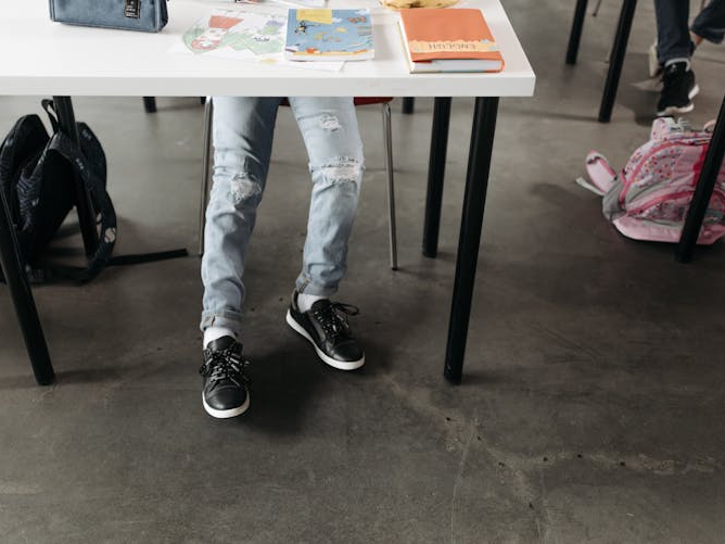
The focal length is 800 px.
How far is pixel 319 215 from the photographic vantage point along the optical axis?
162 cm

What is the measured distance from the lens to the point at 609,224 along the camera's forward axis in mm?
2190

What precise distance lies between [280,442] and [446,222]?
0.90 metres

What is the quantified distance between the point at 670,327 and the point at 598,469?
51cm

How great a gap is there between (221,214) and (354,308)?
0.41 metres

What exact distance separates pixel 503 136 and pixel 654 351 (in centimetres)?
107

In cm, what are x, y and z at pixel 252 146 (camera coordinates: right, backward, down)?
(-22, -158, -25)

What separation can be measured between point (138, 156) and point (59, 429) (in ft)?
3.72

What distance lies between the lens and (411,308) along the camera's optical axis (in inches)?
73.1

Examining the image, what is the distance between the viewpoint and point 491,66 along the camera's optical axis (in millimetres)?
1207

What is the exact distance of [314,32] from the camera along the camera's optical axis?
1290 millimetres

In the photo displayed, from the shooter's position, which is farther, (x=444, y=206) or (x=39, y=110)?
(x=39, y=110)

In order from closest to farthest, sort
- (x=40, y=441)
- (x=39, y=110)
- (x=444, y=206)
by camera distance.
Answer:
(x=40, y=441) < (x=444, y=206) < (x=39, y=110)

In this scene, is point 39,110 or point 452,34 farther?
point 39,110

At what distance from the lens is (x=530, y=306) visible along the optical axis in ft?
6.13

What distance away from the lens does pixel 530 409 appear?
159 centimetres

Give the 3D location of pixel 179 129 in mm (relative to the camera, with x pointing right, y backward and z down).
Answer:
(-596, -2600, -463)

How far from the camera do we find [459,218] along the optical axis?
7.17ft

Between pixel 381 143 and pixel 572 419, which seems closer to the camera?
pixel 572 419

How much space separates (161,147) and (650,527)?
70.9 inches

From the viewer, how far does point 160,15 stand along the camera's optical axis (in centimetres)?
127

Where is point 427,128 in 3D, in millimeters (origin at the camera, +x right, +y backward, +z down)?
(215, -2642, -476)

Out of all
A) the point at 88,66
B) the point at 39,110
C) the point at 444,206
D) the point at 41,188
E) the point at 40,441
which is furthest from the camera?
the point at 39,110
